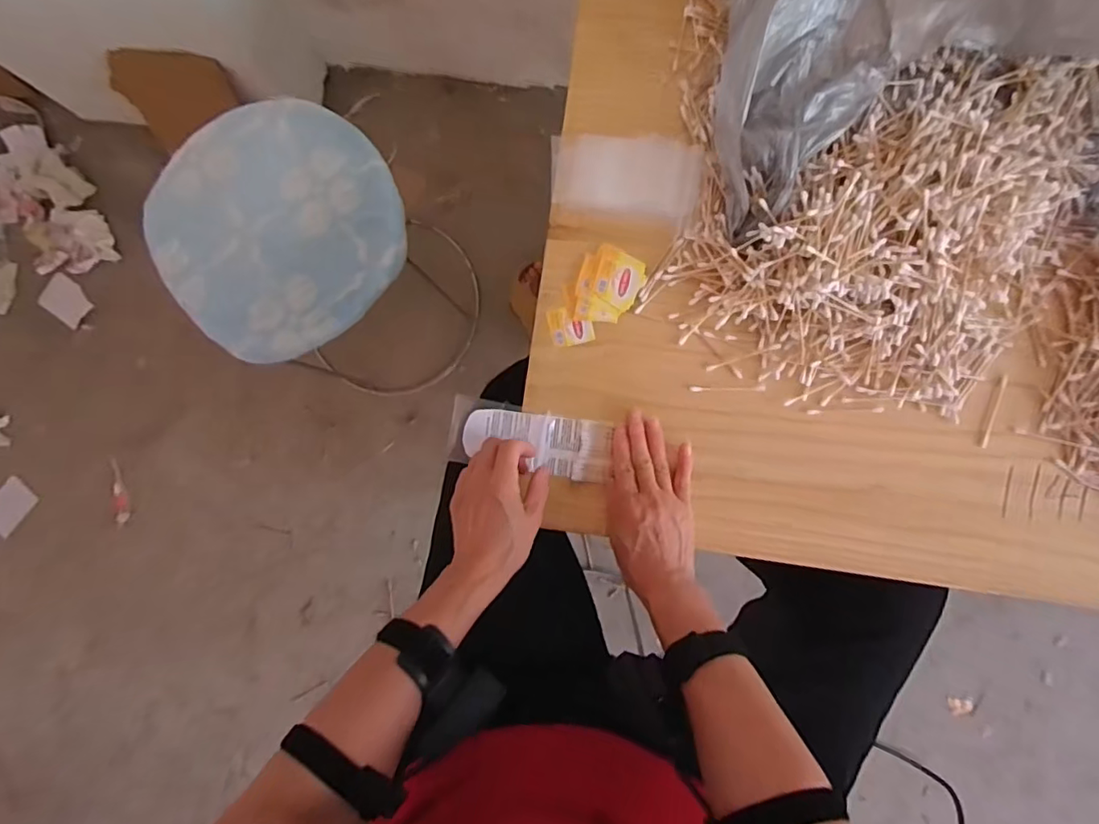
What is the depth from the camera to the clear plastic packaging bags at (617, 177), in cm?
56.4
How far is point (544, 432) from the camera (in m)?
0.55
